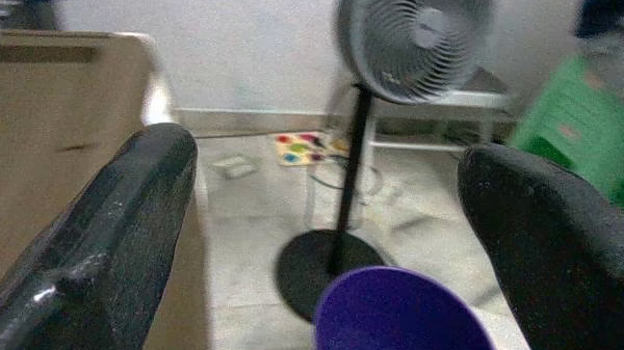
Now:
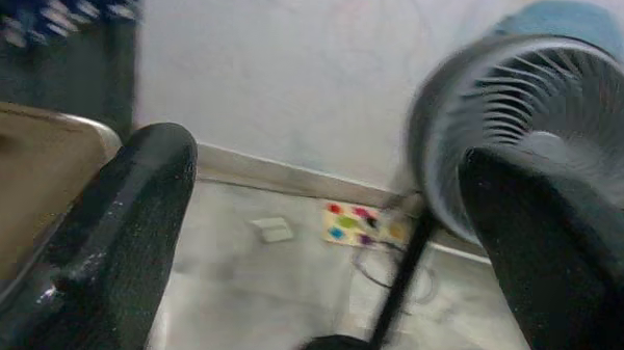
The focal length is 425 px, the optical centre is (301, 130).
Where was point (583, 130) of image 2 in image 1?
[456, 3]
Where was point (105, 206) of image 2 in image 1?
on the gripper
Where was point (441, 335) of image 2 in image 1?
[392, 212]
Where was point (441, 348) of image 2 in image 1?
[394, 220]
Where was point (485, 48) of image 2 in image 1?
out of view
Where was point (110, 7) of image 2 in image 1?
out of view
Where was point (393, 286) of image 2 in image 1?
[348, 166]
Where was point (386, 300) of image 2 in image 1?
[345, 180]
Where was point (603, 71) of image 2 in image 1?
out of view
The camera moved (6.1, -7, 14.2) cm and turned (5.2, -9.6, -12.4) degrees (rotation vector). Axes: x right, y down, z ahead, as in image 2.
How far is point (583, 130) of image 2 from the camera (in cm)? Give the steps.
In image 1: (456, 3)
Lens distortion: small
Without the rotation = (456, 3) rotated by (-5.2, 9.6, 12.4) degrees = (560, 81)
Shift in y = 81 − 130 = -49 px
Pixels from centre = 81 − 130 = -49 px
Depth = (focal length × move down − pixels from centre × move ahead) / shift = (425 × (-7) − (-49) × 14.2) / (-49) = (-2975 − (-695.8)) / (-49) = -2279.2 / (-49) = 46.5 cm
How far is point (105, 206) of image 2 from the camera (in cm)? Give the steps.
In image 1: it moves with the camera, so can't triangulate
Estimated depth ≈ 6.4 cm
